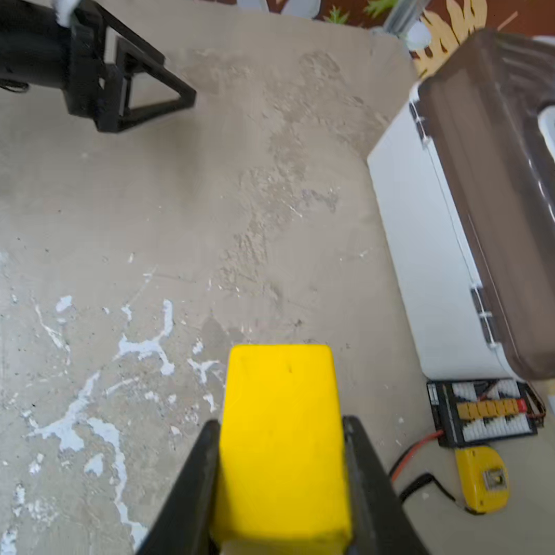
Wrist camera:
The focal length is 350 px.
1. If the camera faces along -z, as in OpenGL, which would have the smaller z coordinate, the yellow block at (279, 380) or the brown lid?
The brown lid.
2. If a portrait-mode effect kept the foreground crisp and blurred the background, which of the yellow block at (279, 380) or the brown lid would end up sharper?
The yellow block.
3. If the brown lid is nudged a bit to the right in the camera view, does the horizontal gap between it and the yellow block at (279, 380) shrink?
No.
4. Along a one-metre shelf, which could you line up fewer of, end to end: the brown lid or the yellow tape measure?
The brown lid.
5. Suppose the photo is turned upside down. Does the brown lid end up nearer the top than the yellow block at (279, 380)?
No.
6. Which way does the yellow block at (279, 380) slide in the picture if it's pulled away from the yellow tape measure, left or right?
Left.
